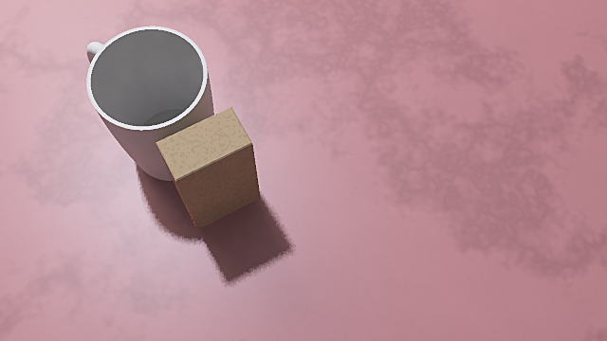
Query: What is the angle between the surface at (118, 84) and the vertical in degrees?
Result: 3°.
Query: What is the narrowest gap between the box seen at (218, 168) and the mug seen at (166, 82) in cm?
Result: 0.5 centimeters.
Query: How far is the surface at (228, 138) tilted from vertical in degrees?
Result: 90°.
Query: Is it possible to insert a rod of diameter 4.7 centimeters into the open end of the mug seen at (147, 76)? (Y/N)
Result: Y.
